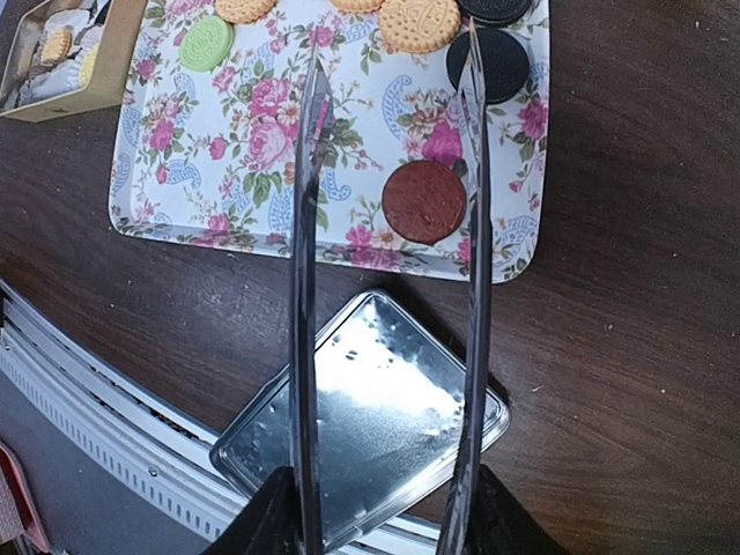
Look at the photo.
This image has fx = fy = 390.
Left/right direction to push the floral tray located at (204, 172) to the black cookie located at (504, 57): right.
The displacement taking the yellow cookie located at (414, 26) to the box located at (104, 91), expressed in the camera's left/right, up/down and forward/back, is 22.9 cm to the left, 0.3 cm down and 3.3 cm forward.
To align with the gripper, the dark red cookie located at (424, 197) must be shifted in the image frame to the left.
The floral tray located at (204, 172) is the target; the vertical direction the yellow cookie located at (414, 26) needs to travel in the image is down.
